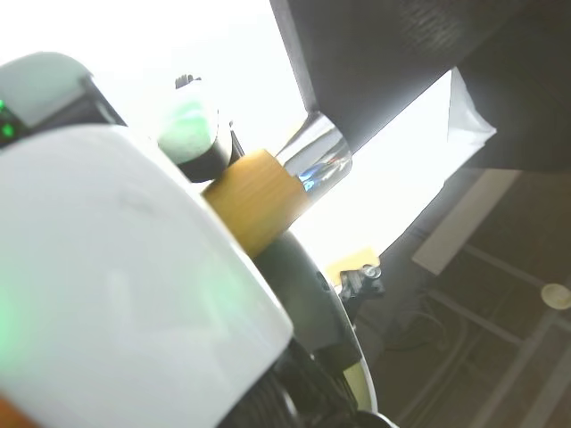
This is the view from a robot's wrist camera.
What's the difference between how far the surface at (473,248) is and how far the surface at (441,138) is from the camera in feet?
4.9
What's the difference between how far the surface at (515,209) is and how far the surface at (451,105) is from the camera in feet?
4.9
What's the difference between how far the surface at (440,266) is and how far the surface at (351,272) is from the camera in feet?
5.8
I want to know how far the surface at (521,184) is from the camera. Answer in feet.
6.8
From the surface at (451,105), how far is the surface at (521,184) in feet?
6.6
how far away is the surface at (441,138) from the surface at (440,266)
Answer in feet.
5.6
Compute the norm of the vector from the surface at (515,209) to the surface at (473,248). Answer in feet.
1.3
